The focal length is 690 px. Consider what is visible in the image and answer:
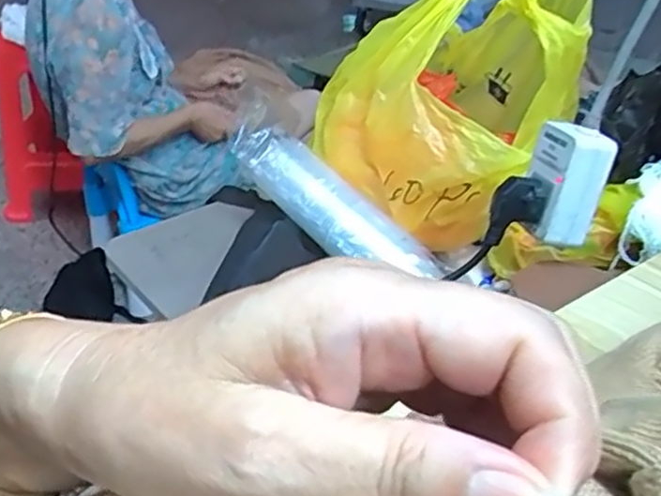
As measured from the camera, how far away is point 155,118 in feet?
4.520

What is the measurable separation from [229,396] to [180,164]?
1.245m

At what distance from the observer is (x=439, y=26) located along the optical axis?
2.223 ft

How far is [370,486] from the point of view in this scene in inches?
5.36

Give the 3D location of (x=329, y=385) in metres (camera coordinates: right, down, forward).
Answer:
(0.000, 0.029, 0.148)

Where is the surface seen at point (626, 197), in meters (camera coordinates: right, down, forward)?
(0.268, -0.046, 0.637)

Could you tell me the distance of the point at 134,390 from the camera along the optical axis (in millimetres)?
153

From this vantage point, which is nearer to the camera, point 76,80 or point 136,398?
point 136,398

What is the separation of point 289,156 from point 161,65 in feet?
2.242

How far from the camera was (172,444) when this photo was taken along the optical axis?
0.145 metres

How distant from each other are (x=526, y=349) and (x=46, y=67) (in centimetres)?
118.9

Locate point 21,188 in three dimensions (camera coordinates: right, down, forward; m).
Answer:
(-0.820, -0.156, 1.789)

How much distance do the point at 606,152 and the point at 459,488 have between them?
420 millimetres

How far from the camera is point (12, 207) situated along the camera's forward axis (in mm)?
1812

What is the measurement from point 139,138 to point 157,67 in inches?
6.06

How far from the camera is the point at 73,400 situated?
16.5 cm

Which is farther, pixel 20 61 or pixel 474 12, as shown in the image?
pixel 20 61

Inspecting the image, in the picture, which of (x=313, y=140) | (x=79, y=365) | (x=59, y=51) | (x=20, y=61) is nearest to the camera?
(x=79, y=365)

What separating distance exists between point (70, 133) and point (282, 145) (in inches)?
22.46

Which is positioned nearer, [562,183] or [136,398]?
[136,398]

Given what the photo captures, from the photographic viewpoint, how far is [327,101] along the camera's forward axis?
819 millimetres

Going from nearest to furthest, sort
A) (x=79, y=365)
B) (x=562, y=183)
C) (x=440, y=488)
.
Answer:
(x=440, y=488) < (x=79, y=365) < (x=562, y=183)

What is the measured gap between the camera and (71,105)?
1.146 meters
